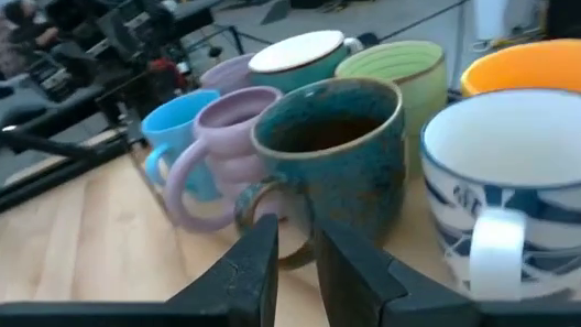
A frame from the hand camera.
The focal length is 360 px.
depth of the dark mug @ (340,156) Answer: 0.207 m
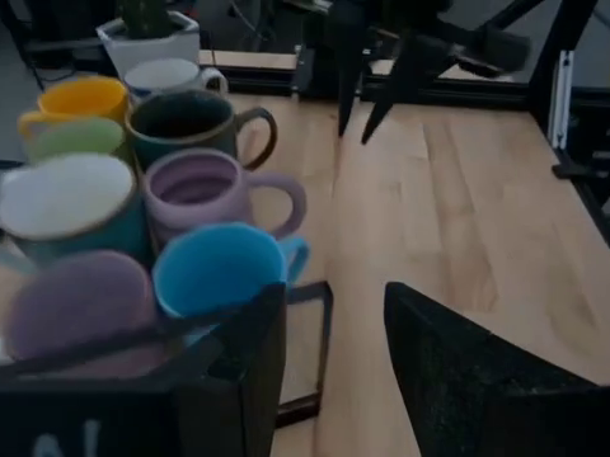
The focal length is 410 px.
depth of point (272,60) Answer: 0.848 m
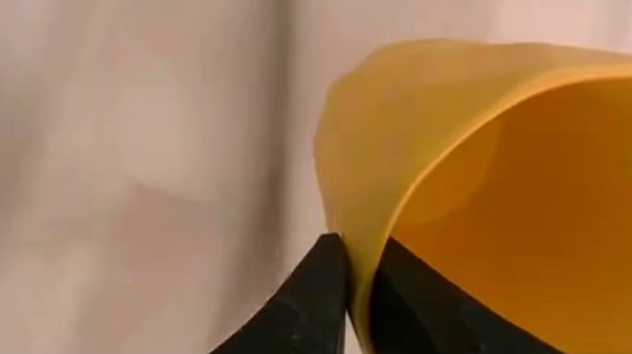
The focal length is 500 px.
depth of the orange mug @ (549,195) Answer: 0.152 m
